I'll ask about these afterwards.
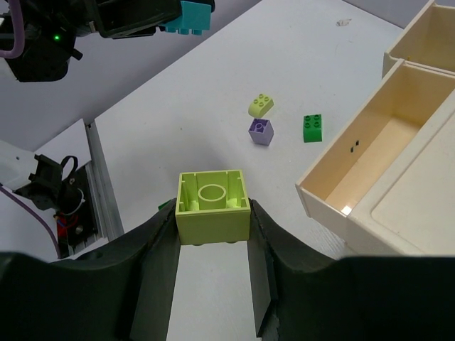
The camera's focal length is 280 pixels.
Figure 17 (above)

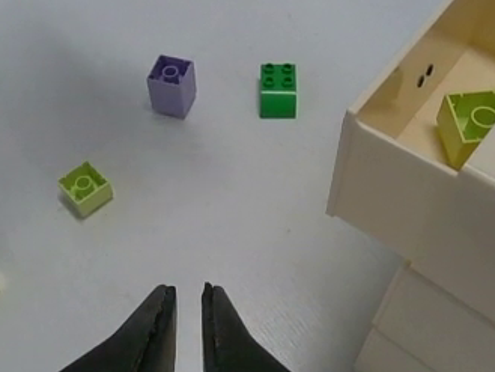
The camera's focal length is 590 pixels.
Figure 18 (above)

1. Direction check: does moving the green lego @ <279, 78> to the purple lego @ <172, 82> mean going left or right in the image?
Left.
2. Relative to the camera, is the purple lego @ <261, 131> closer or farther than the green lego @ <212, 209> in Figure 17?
Farther.
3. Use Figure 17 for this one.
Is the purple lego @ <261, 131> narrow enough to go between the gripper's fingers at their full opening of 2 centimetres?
No.
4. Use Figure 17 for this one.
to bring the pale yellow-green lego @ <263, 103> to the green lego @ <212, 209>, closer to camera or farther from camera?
Closer.
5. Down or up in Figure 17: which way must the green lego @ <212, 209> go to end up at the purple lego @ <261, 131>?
Up.
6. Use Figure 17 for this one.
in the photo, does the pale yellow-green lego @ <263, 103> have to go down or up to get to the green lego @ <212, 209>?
Down.
